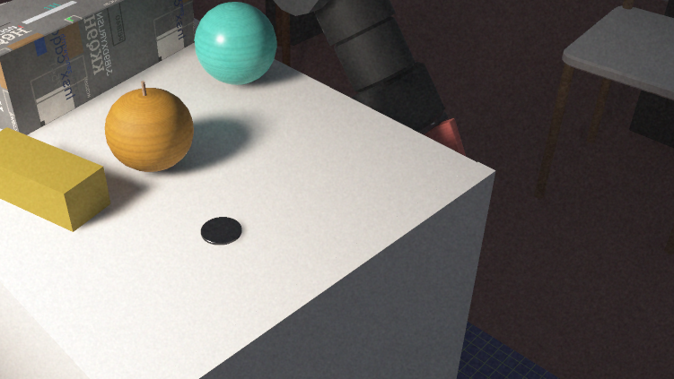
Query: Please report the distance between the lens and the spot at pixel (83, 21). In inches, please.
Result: Estimated at 22 inches.
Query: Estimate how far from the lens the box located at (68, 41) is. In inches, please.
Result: Depth: 22 inches.
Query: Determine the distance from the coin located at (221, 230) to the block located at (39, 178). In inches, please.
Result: It comes to 5 inches.
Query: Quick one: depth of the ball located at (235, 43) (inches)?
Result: About 23 inches from the camera.
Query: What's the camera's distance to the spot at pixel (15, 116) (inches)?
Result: Around 21 inches.
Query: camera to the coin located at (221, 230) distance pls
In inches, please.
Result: I'd say 19 inches.
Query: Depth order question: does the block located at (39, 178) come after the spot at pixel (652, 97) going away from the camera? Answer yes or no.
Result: No
